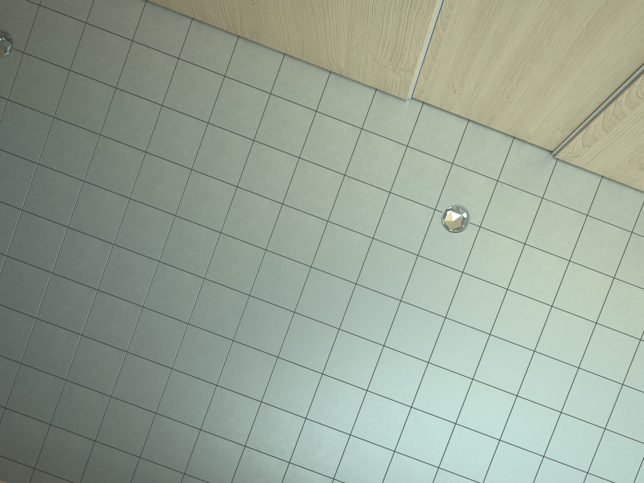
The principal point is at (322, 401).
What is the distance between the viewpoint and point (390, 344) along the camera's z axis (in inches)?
142

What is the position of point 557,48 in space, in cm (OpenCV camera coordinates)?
(117, -175, 265)

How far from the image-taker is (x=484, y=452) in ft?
12.0

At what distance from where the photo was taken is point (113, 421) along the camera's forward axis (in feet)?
11.9

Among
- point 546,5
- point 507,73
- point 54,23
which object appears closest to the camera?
point 546,5

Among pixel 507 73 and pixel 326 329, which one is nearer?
pixel 507 73

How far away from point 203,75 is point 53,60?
99cm

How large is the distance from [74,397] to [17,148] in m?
1.69

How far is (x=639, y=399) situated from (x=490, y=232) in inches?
60.1

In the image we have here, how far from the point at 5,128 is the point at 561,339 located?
13.0 ft

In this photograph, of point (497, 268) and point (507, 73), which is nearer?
point (507, 73)

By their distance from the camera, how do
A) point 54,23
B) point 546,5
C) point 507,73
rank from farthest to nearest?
point 54,23, point 507,73, point 546,5

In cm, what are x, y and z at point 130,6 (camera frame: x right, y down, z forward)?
(-126, -259, 351)

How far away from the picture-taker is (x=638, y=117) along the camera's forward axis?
2.88 metres

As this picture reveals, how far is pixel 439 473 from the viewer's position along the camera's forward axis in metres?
3.66

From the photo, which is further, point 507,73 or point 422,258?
point 422,258

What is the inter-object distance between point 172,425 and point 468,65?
9.30ft

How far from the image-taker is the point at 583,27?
2.47 m

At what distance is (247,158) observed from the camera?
3555mm

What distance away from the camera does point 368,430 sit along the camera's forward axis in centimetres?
364

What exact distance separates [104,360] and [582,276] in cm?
327

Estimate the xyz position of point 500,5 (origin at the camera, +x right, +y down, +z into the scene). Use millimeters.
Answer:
(845, -1867, 2523)

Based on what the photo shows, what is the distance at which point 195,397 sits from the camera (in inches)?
143
